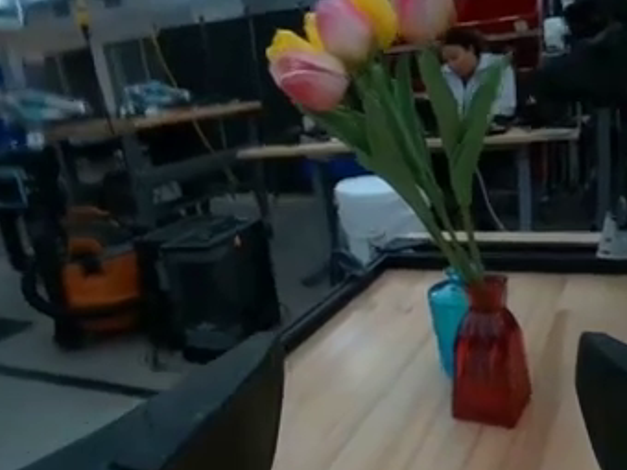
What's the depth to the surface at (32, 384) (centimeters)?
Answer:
About 264.7 cm.
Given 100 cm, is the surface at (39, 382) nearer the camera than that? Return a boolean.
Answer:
False
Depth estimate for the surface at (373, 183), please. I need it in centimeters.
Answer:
I'd say 276.9 cm.
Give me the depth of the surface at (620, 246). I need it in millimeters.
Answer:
The camera is 713 mm from the surface at (620, 246).
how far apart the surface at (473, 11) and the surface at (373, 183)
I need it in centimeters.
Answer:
It's about 155.0 cm.
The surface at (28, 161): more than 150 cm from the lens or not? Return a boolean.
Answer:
True
